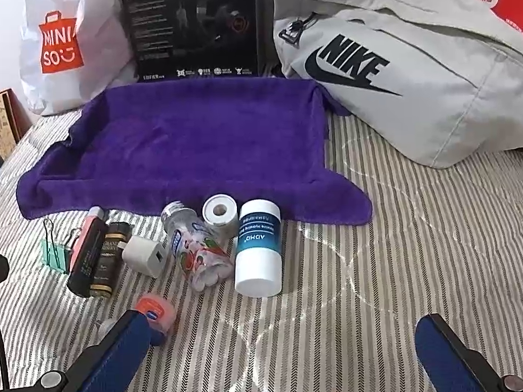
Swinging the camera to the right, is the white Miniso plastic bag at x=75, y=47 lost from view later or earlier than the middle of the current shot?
earlier
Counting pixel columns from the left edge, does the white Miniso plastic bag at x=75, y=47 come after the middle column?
no
